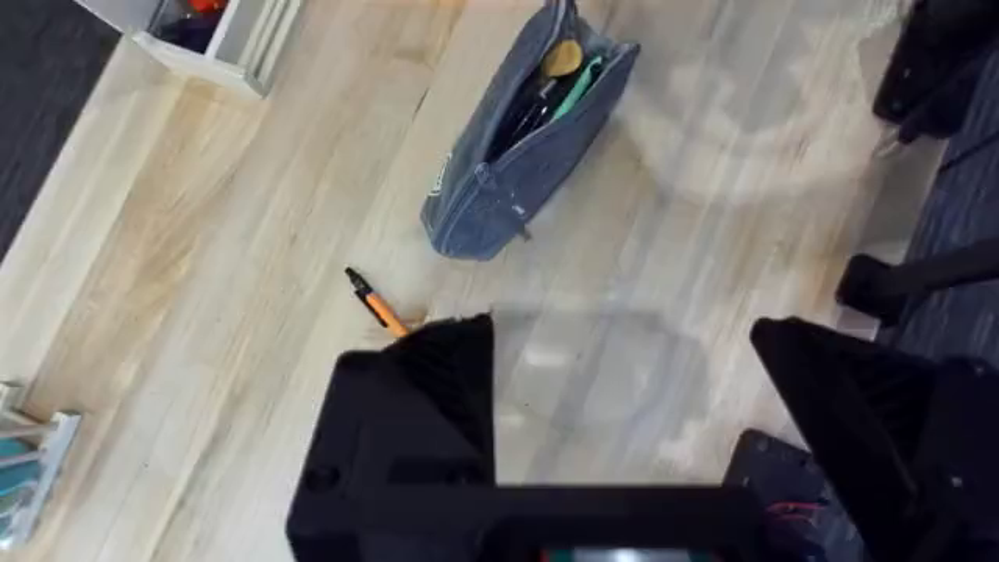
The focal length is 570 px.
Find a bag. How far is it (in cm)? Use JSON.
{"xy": [497, 180], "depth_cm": 43.5}
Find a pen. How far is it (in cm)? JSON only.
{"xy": [366, 294], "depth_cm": 50.8}
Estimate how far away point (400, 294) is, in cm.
51.5
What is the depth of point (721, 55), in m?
0.520
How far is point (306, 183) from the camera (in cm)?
53.6
